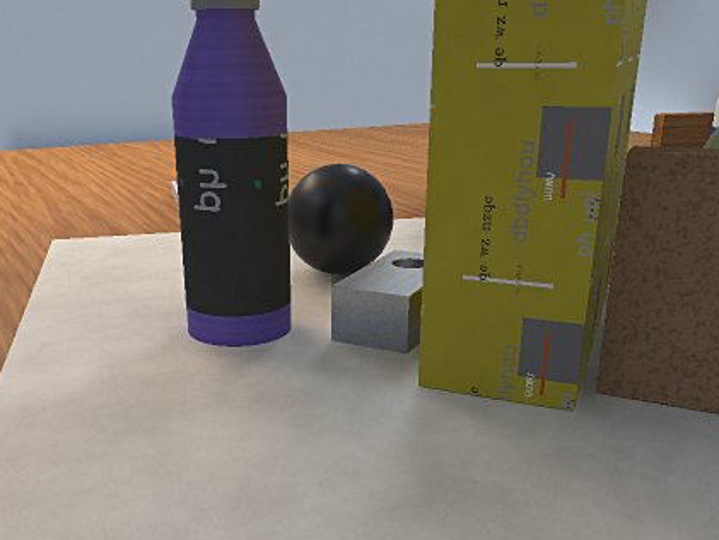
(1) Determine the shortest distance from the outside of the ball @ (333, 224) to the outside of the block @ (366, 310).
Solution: 3cm
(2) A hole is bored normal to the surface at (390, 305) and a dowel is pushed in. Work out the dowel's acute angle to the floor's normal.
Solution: 89 deg
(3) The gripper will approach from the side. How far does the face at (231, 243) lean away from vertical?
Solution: 0 deg
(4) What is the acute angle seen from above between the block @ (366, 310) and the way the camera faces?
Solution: 25 deg
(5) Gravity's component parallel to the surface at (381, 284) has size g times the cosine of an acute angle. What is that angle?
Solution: 89 deg
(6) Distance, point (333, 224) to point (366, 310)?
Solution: 10cm
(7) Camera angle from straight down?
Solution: 74 deg
